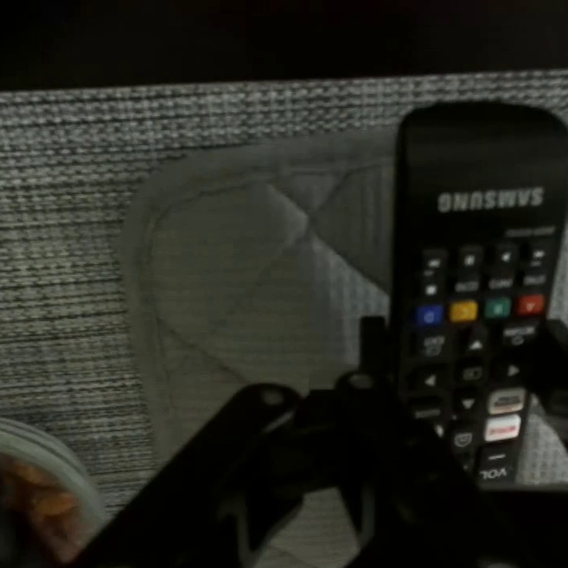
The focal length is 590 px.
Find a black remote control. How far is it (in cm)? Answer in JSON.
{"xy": [484, 152], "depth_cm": 12.8}
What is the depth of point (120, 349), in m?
0.189
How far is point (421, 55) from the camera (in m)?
0.158
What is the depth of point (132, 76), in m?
0.154
